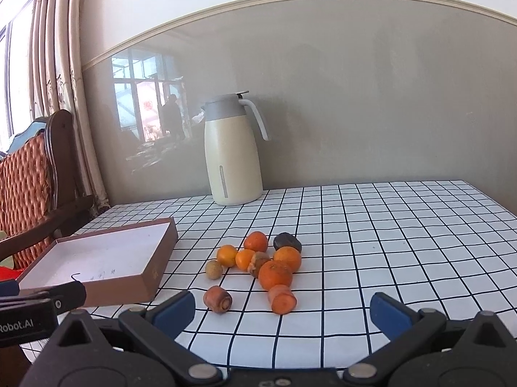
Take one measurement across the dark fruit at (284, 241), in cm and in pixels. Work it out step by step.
Physical span ~ 4.3 cm
Endpoints: (273, 240), (301, 243)
Span in pixels = sqrt((301 - 273)**2 + (243 - 240)**2) = 28 px
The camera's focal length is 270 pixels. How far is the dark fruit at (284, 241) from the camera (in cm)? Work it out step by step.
Depth = focal length * physical span / span in pixels = 270 * 4.3 / 28 = 41.5 cm
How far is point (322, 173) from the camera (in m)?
0.73
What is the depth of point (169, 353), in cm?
6.2
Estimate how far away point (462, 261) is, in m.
0.34
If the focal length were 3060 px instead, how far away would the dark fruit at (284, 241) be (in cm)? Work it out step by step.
Depth = focal length * physical span / span in pixels = 3060 * 4.3 / 28 = 469.9 cm
